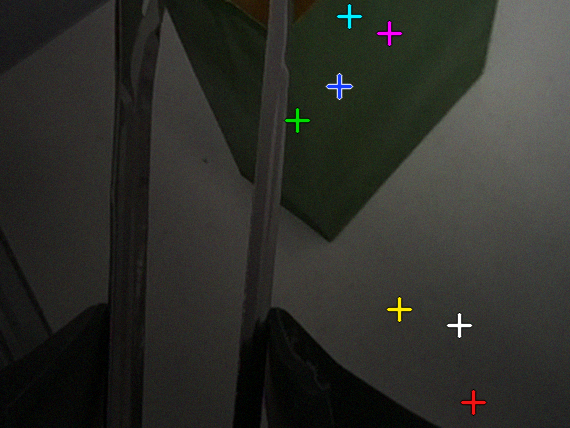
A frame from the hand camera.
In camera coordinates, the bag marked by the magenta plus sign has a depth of 39 cm.
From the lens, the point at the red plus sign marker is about 49 cm away.
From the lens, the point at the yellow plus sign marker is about 52 cm away.
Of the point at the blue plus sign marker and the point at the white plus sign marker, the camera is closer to the point at the blue plus sign marker.
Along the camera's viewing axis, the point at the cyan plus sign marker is 34 cm out.
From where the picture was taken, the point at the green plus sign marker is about 37 cm away.
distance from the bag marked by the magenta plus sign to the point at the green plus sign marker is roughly 8 cm
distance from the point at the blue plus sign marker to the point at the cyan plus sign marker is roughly 5 cm
